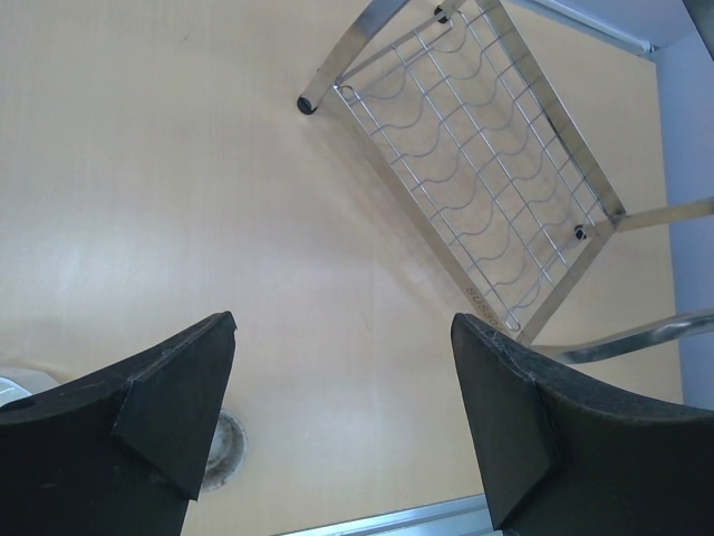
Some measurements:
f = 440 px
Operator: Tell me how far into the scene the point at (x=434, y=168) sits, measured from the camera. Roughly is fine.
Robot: 0.56 m
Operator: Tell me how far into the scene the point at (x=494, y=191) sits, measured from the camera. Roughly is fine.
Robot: 0.60 m
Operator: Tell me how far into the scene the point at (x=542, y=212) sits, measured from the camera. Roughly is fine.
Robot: 0.64 m
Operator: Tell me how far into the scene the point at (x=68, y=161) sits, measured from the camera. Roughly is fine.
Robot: 0.39 m
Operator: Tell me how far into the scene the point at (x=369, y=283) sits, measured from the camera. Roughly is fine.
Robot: 0.51 m
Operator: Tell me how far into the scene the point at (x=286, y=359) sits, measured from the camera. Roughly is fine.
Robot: 0.46 m
